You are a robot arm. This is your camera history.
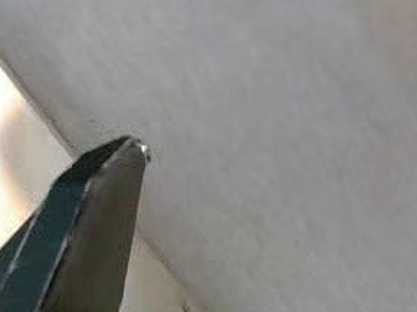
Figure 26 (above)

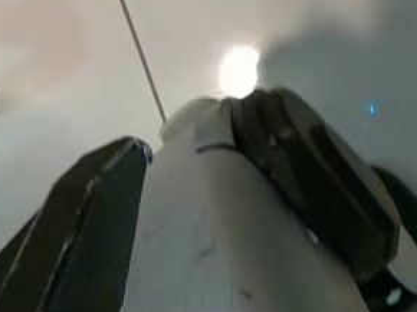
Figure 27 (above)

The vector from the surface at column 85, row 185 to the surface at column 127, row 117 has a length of 47.9 cm.
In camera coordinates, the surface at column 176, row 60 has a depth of 54.5 cm.
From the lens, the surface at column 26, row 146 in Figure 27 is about 59.0 cm away.
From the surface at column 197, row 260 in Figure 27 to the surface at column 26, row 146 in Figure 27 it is 46.1 cm.
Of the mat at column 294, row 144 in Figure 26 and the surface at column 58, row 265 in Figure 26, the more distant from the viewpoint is the mat at column 294, row 144 in Figure 26.
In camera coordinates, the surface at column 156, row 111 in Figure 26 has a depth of 37.8 cm.
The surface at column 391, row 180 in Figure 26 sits 35.0 cm from the camera.
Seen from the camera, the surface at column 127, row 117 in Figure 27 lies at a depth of 56.3 cm.
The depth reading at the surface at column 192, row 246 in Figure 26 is 35.5 cm.
